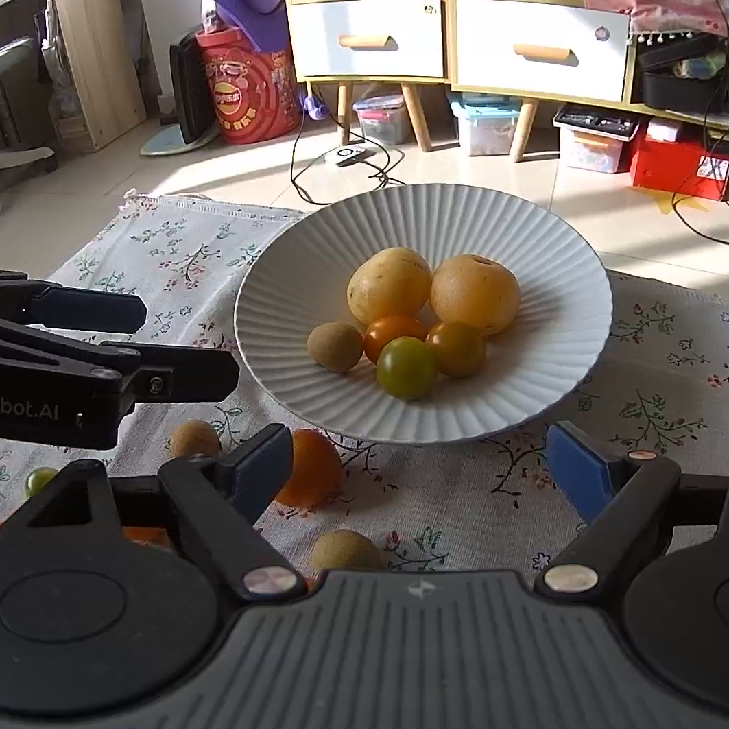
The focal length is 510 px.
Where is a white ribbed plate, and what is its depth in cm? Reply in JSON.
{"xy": [295, 287], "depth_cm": 30.3}
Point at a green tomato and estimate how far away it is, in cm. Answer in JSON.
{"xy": [407, 365], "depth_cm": 23.6}
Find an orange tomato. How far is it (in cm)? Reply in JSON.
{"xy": [383, 330], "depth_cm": 26.0}
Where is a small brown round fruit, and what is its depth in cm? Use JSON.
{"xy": [334, 345], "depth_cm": 25.1}
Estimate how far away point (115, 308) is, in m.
0.19
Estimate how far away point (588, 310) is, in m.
0.26
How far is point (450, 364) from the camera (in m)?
0.25
